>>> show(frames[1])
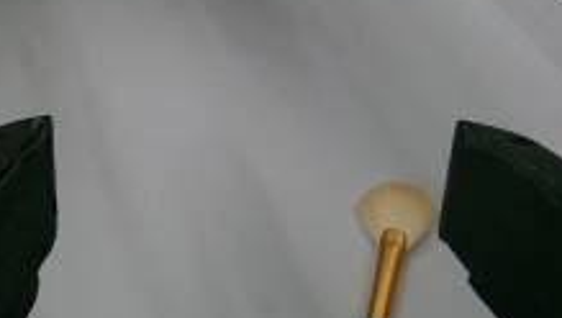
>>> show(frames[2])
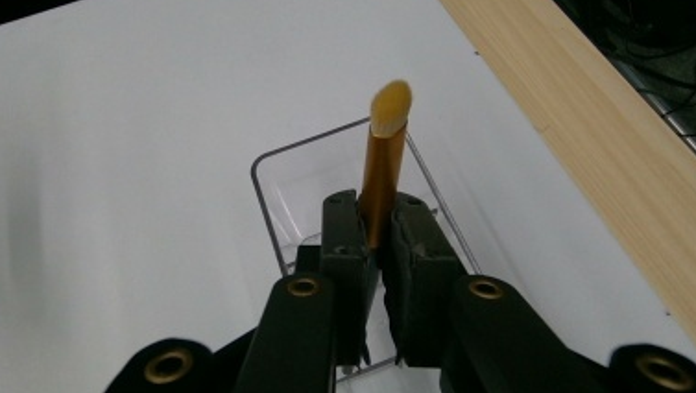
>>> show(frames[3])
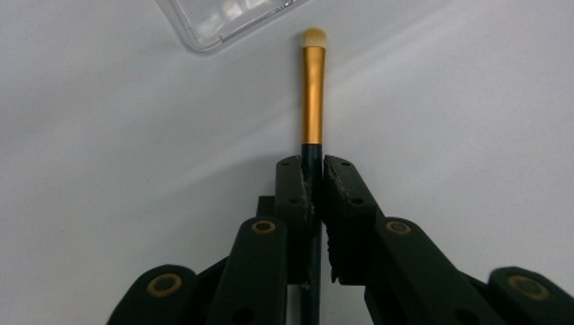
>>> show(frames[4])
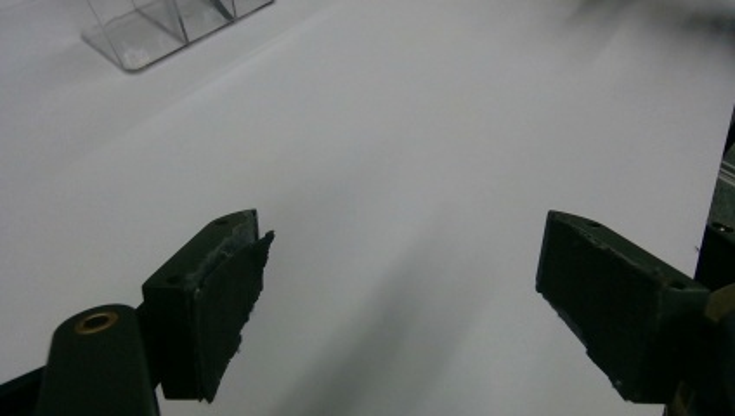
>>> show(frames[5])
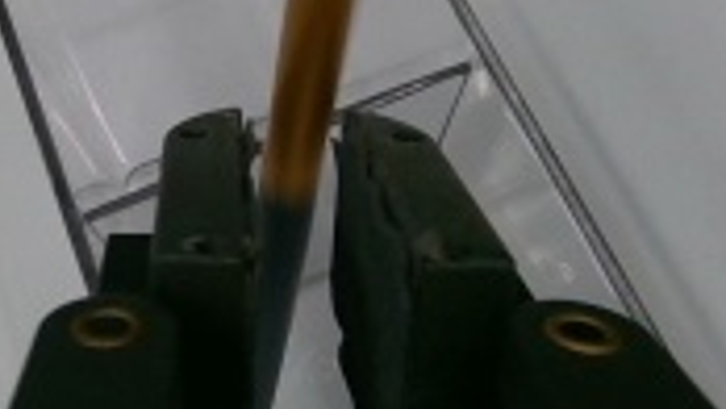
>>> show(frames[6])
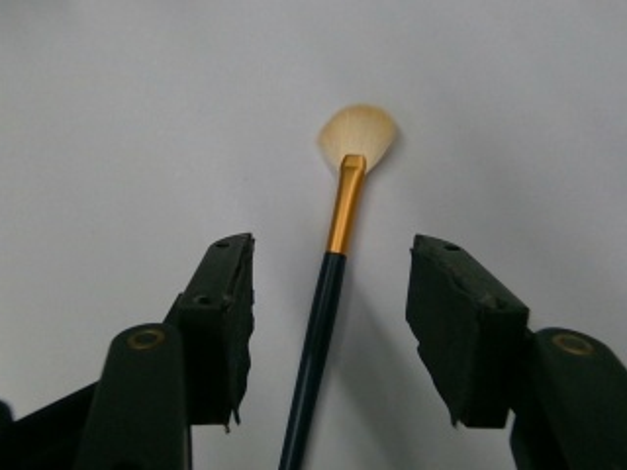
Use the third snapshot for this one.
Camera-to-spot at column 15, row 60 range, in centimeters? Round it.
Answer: 11
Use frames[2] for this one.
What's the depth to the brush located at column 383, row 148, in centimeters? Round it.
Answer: 8
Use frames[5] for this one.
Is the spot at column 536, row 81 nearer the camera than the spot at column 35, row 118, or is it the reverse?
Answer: spot at column 35, row 118
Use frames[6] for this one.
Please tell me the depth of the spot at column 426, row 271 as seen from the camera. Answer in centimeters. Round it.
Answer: 9
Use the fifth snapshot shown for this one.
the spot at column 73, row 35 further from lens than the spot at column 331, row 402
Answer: no
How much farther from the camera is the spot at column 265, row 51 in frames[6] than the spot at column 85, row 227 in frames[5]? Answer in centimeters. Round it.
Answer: 8
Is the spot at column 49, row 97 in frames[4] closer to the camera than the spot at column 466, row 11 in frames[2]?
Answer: yes
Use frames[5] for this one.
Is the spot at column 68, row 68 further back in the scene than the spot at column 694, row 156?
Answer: no
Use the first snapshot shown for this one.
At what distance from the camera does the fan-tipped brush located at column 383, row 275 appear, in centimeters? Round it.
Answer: 20
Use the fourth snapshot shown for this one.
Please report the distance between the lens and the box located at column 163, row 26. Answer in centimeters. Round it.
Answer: 26
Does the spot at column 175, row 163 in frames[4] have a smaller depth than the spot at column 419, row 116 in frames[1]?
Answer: yes
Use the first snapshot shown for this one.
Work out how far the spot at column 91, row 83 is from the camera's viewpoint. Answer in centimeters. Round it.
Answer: 25
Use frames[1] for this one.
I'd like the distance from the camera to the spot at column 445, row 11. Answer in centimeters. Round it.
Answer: 27
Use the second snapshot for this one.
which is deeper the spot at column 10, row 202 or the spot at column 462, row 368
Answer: spot at column 10, row 202
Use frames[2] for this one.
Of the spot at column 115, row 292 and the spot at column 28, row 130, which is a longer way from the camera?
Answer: spot at column 28, row 130
